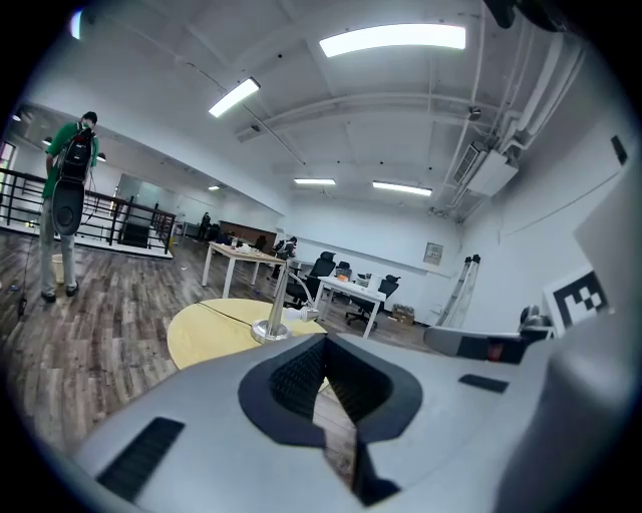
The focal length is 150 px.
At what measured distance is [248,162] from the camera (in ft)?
12.039

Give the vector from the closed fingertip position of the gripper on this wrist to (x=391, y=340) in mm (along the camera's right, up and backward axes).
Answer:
(1171, -1377, -2188)

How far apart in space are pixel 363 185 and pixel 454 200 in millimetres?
2394

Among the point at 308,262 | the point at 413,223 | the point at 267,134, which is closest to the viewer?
the point at 267,134

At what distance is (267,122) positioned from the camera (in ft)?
8.161

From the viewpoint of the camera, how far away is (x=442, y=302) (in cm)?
335.5

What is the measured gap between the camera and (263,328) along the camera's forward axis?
0.500m

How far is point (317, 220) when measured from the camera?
5173 mm

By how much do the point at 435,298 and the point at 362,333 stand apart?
2.620 metres

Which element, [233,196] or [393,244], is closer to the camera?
[393,244]

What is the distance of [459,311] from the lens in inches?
90.77

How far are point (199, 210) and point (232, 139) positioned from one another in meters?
3.415

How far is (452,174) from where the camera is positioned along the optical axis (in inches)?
86.45

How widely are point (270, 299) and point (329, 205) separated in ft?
12.082

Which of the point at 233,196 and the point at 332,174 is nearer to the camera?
the point at 332,174

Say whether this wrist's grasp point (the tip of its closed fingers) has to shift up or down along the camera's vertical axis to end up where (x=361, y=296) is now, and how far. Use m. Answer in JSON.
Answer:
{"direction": "down", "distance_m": 0.418}

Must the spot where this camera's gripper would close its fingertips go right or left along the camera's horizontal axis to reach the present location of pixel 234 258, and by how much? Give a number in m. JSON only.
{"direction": "left", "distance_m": 1.190}

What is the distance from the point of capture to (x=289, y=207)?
570.9 centimetres

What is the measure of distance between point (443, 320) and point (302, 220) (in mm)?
5152

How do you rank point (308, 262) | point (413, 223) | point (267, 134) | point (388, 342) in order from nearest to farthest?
point (388, 342) → point (267, 134) → point (413, 223) → point (308, 262)

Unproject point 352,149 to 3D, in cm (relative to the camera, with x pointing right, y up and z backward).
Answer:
(63.5, 235.4, -285.7)

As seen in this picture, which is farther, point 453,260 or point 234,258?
point 453,260

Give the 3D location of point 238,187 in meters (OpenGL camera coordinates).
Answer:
(-2.373, 1.953, -3.683)

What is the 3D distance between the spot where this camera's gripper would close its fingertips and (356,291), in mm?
1788

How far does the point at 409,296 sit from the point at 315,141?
180.44 inches

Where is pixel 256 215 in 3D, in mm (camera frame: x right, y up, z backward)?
(-2645, 1652, -5578)

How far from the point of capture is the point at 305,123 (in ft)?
7.780
